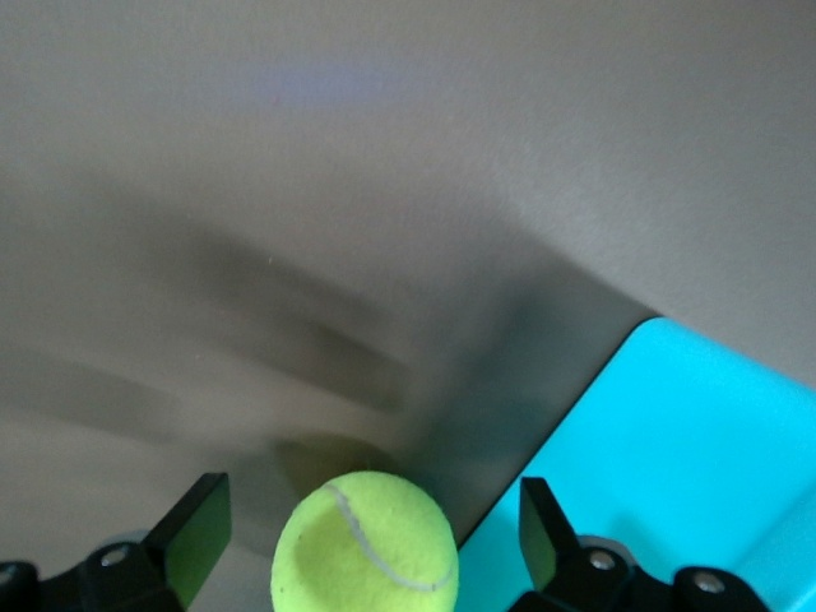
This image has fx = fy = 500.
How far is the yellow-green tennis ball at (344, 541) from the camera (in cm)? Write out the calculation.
Physical size: about 5.8 cm
Opposite edges: (279, 541), (454, 541)
Size in pixels = 454 - 279 = 175 px
Distance = focal length * physical size / size in pixels = 500 * 5.8 / 175 = 16.6 cm
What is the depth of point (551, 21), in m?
0.151
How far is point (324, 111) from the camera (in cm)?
14.6
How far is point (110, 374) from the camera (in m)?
0.161
